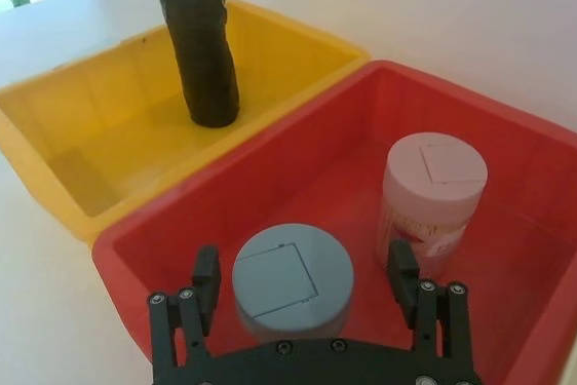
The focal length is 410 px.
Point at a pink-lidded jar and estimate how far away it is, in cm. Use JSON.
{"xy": [430, 195], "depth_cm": 19.5}
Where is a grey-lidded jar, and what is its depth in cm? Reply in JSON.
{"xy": [293, 277], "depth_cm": 16.7}
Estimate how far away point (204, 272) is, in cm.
15.9
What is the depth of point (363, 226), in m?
0.28
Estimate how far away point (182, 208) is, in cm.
22.3
